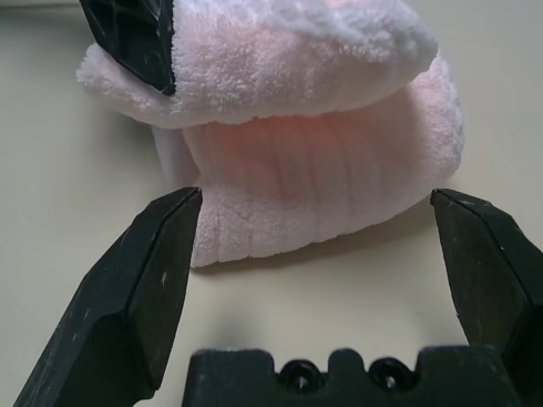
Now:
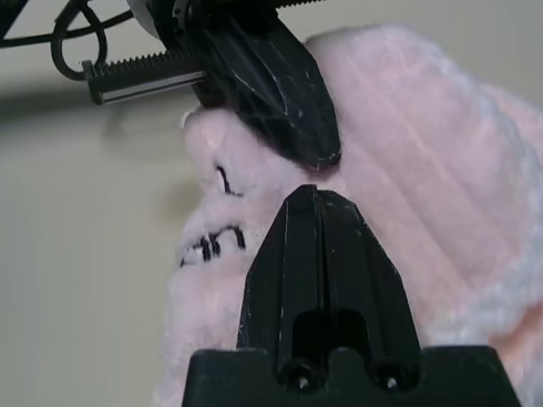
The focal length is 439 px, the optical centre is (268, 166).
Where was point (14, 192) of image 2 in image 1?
out of view
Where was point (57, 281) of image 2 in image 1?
out of view
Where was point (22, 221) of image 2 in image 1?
out of view
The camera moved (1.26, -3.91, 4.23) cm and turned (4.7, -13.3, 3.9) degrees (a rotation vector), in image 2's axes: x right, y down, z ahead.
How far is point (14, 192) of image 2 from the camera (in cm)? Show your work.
In image 1: out of view, so can't triangulate
Depth: about 22.4 cm
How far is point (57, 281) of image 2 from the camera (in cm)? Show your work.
In image 1: out of view, so can't triangulate
Depth: about 18.0 cm
